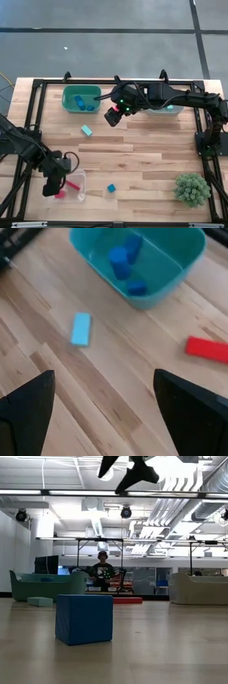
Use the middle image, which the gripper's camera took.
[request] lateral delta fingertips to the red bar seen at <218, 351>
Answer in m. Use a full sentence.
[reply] In the left-right direction, the red bar seen at <218, 351> is displaced from the claw by 0.195 m to the right.
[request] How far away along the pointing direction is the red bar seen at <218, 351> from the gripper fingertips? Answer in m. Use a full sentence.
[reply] Along the gripper's pointing direction, the red bar seen at <218, 351> lies ahead of the fingertips by 0.199 m.
